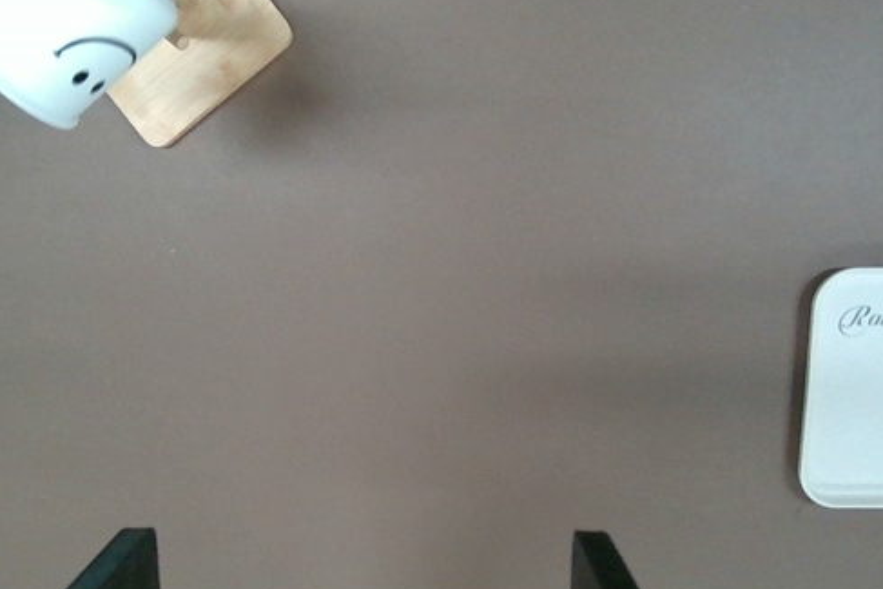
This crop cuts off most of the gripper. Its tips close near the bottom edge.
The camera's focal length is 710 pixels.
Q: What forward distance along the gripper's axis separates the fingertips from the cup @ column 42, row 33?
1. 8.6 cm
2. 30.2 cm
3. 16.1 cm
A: 3. 16.1 cm
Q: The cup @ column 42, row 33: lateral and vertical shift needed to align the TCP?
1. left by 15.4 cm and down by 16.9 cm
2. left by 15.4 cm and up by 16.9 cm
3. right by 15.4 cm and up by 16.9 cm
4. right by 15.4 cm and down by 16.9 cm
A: 2. left by 15.4 cm and up by 16.9 cm
